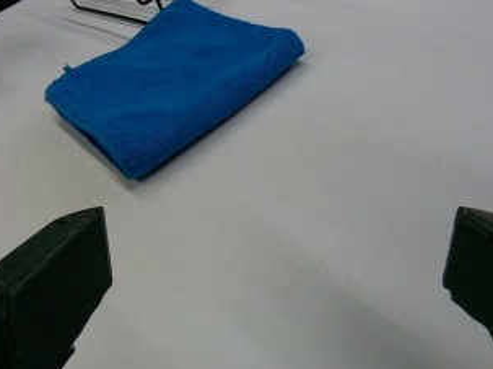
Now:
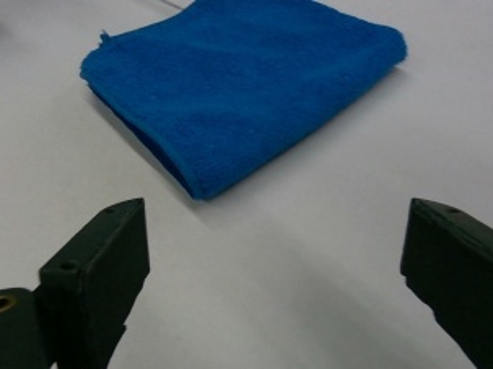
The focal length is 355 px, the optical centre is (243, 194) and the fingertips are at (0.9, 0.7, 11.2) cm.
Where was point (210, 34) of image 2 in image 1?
[150, 56]
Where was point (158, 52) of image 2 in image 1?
[106, 74]
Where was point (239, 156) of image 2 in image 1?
[158, 139]
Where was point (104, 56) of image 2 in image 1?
[64, 82]
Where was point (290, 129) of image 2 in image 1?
[202, 115]
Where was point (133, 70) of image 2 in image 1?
[87, 90]
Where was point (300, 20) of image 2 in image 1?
[222, 35]
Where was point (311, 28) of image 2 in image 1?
[230, 39]
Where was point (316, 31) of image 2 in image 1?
[233, 41]
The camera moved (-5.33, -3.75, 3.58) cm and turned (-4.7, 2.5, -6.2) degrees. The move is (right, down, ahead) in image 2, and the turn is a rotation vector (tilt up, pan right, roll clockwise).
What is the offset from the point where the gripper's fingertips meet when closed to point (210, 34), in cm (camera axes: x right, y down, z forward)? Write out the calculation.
In image 1: (150, 56)
Lens distortion: small
Corrected for the turn = (150, 56) rotated by (4.7, -2.5, 6.2) degrees = (147, 9)
Disparity in x = 147 − 210 = -63 px
Pixels from centre = 147 − 243 = -96 px
Depth = (focal length × move right − pixels from centre × move ahead) ÷ disparity = (355 × (-5.33) − (-96) × 3.58) ÷ (-63) = (-1892.15 − (-343.68)) ÷ (-63) = -1548.47 ÷ (-63) = 24.6 cm
Right of the camera = (x − centre x) × depth ÷ focal length = (210 − 243) × 24.6 ÷ 355 = -2.3 cm
Down from the camera = (y − centre y) × depth ÷ focal length = (34 − 194) × 24.6 ÷ 355 = -11.1 cm
Offset = (right, down, depth) − fingertips = (-2.3, -11.1, 24.6) − (0.9, 0.7, 11.2) = (-3.2, -11.8, 13.4) cm
Between the fingers? no
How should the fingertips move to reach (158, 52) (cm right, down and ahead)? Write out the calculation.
In image 1: (106, 74)
Lens distortion: small
Corrected for the turn = (106, 74) rotated by (4.7, -2.5, 6.2) degrees = (99, 22)
Disparity in x = 99 − 158 = -59 px
Pixels from centre = 99 − 243 = -144 px
Depth = (focal length × move right − pixels from centre × move ahead) ÷ disparity = (355 × (-5.33) − (-144) × 3.58) ÷ (-59) = (-1892.15 − (-515.52)) ÷ (-59) = -1376.63 ÷ (-59) = 23.3 cm
Right of the camera = (x − centre x) × depth ÷ focal length = (158 − 243) × 23.3 ÷ 355 = -5.6 cm
Down from the camera = (y − centre y) × depth ÷ focal length = (52 − 194) × 23.3 ÷ 355 = -9.3 cm
Offset = (right, down, depth) − fingertips = (-5.6, -9.3, 23.3) − (0.9, 0.7, 11.2) = (-6.5, -10.0, 12.1) cm
Between the fingers? no
